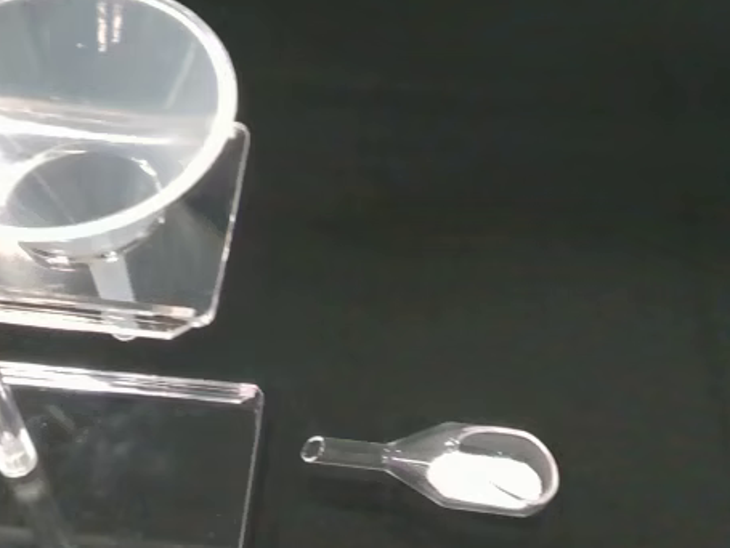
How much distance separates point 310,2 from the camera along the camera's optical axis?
61.5 centimetres

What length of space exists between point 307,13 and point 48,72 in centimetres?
35.4

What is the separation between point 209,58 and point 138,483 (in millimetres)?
219

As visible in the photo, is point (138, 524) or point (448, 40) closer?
point (138, 524)

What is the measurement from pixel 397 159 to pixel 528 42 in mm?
132

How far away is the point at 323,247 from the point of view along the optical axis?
0.495 metres

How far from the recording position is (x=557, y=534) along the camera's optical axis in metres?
0.411

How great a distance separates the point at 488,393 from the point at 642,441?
0.069m

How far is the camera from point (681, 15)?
24.69 inches

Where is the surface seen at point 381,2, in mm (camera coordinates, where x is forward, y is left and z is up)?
(619, -10, 172)

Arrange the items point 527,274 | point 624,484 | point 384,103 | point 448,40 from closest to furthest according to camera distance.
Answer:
1. point 624,484
2. point 527,274
3. point 384,103
4. point 448,40

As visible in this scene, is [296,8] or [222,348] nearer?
[222,348]

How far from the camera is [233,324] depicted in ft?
1.517

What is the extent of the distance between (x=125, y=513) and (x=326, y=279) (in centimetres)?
14.9

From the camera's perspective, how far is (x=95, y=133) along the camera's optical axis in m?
0.281

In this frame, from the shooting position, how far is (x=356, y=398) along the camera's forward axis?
44.3 cm

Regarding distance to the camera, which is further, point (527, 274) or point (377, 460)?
point (527, 274)

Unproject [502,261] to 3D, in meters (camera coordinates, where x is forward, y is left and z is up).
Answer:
(0.496, -0.069, 0.006)

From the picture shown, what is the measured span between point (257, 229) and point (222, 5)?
18.5cm

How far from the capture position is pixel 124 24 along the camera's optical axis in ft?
0.878

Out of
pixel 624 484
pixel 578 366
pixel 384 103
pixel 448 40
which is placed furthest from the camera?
pixel 448 40

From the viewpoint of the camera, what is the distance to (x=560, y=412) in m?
0.446

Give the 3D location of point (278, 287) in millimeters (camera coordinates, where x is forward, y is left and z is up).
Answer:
(478, 42, -7)
